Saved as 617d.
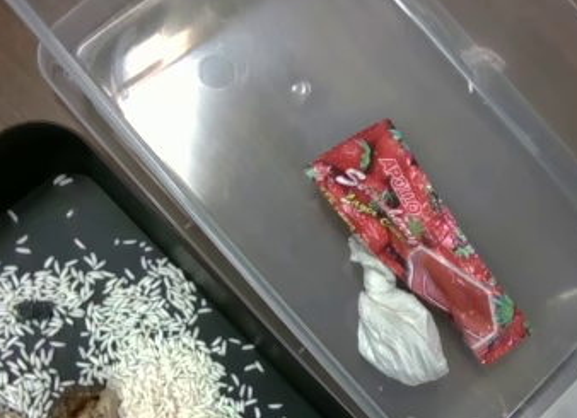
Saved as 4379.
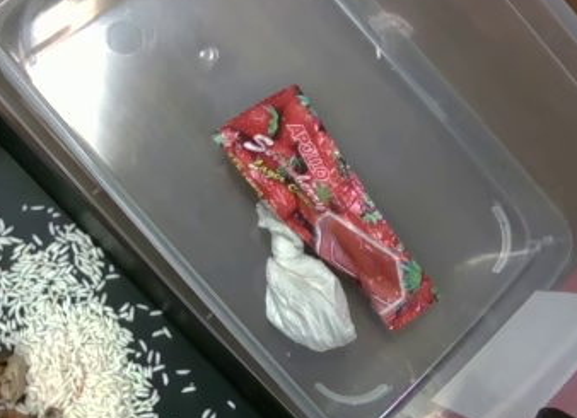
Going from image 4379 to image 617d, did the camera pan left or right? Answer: left
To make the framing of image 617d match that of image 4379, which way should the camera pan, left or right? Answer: right
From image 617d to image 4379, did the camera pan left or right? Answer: right
